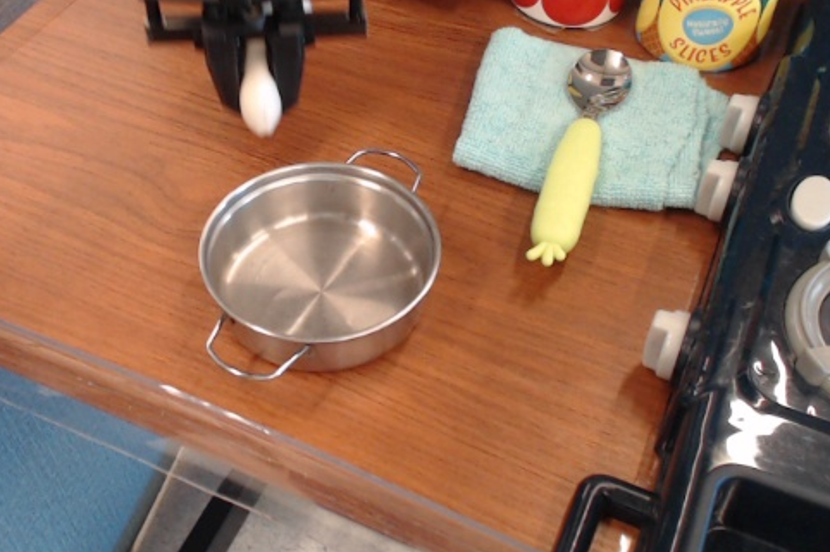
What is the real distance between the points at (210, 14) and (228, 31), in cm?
1.1
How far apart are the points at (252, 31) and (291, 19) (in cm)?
2.1
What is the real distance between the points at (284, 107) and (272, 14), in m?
0.05
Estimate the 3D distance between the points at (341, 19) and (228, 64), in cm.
5.6
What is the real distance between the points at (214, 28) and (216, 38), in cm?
0.5
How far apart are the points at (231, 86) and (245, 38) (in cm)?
2.4
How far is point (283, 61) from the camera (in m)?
0.48
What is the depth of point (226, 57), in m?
0.48
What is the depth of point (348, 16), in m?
0.48
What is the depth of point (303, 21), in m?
0.47
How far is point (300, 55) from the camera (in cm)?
47.6
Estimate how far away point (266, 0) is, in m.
0.46
